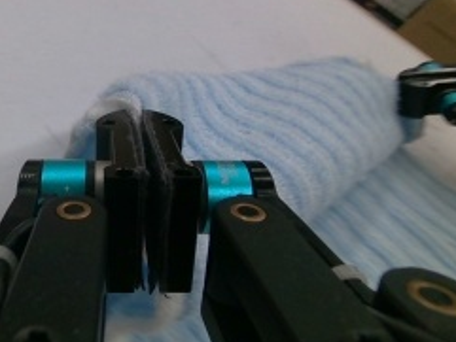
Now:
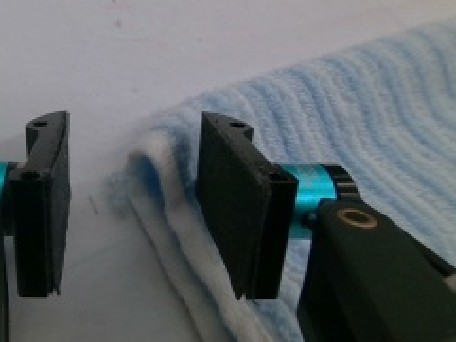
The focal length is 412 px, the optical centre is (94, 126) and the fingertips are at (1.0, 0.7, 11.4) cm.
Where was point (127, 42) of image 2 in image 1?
out of view
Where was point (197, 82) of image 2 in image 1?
[45, 84]
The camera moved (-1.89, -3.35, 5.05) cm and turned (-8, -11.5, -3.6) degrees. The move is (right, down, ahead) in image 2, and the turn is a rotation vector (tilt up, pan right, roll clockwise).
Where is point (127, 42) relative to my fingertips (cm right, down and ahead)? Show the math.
Same point in image 1: out of view, so can't triangulate
Depth ≈ 14.6 cm
Right of the camera = (x - centre x) * depth / focal length = (127 - 94) * 14.6 / 412 = 1.2 cm
Down from the camera = (y - centre y) * depth / focal length = (42 - 126) * 14.6 / 412 = -3.0 cm
From the fingertips = (right, down, depth) - fingertips = (1.2, -3.0, 14.6) - (1.0, 0.7, 11.4) = (0.2, -3.7, 3.2) cm
Between the fingers? no
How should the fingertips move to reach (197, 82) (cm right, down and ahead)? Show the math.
Same point in image 1: (45, 84)
Lens distortion: small
Without the rotation = (45, 84) rotated by (8, 11.5, 3.6) degrees = (133, 24)
Disparity in x = 133 - 197 = -64 px
Pixels from centre = 133 - 94 = 39 px
Depth = (focal length * move right - pixels from centre * move ahead) / disparity = (412 * (-1.89) - 39 * 5.05) / (-64) = (-778.68 - 196.95) / (-64) = -975.63 / (-64) = 15.2 cm
Right of the camera = (x - centre x) * depth / focal length = (197 - 94) * 15.2 / 412 = 3.8 cm
Down from the camera = (y - centre y) * depth / focal length = (82 - 126) * 15.2 / 412 = -1.6 cm
From the fingertips = (right, down, depth) - fingertips = (3.8, -1.6, 15.2) - (1.0, 0.7, 11.4) = (2.8, -2.3, 3.8) cm
Between the fingers? no
